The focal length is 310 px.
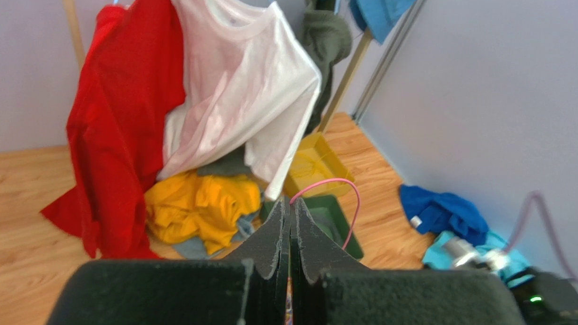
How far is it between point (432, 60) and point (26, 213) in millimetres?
1081

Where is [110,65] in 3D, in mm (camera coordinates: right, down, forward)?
(-202, -109, 348)

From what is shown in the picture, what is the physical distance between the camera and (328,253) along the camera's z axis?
8.1cm

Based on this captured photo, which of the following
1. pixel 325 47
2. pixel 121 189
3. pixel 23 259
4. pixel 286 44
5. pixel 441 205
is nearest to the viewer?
pixel 121 189

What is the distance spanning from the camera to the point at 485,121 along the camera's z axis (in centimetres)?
80.9

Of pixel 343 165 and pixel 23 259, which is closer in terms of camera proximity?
pixel 23 259

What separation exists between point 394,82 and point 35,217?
1040 millimetres

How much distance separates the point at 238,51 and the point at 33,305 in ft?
1.814

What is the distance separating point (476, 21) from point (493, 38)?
6.9cm

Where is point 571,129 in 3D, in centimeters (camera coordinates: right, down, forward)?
(62.0, -7.2, 66.0)

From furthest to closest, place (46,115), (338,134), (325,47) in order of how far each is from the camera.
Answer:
(338,134) → (46,115) → (325,47)

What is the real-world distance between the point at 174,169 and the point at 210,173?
8.4cm

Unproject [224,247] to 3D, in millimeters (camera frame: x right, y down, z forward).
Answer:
(-139, 183, 657)

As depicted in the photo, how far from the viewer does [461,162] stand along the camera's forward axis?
88.4cm

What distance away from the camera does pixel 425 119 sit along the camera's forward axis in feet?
3.149

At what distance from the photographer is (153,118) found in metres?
0.580

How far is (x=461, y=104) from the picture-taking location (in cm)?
85.7

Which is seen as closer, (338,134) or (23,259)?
(23,259)

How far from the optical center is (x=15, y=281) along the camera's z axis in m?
0.529

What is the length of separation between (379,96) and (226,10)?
72.2 centimetres

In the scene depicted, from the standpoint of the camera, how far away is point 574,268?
2.268 ft

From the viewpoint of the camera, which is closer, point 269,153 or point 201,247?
point 269,153

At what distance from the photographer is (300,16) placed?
2.582 ft
